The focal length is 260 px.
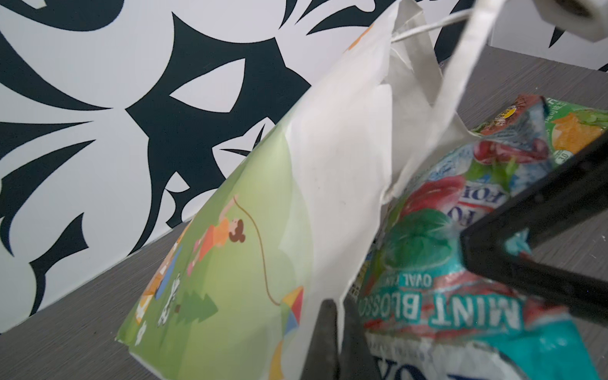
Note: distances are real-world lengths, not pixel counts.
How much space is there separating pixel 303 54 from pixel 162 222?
0.361 metres

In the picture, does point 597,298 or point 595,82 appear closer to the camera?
point 597,298

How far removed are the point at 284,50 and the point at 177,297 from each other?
0.369 m

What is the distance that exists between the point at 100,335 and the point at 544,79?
0.757 m

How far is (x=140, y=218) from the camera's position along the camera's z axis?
18.19 inches

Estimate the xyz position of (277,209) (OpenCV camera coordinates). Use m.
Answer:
(-0.012, 0.009, 0.131)

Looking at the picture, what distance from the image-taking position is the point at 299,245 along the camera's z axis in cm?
12.0

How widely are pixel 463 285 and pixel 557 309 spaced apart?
0.028 metres

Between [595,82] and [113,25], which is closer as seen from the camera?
[113,25]

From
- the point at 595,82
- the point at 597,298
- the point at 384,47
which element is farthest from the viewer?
the point at 595,82

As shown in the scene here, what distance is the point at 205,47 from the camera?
0.371 metres

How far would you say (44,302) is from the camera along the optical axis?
47.0 cm

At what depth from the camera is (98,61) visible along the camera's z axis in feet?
1.111

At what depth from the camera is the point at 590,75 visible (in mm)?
363

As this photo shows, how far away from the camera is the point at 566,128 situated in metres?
0.270

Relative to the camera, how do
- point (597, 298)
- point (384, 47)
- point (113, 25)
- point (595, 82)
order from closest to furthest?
point (597, 298)
point (384, 47)
point (113, 25)
point (595, 82)

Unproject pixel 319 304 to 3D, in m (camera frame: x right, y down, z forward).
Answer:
(0.007, 0.040, 0.102)

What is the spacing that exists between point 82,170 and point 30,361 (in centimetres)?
22.6

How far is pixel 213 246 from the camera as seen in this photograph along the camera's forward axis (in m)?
0.153

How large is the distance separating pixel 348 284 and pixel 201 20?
0.389 metres

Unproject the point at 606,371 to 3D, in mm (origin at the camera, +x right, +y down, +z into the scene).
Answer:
(237, 134, 184)

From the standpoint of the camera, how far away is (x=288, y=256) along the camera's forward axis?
0.122 meters

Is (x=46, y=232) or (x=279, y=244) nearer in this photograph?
(x=279, y=244)
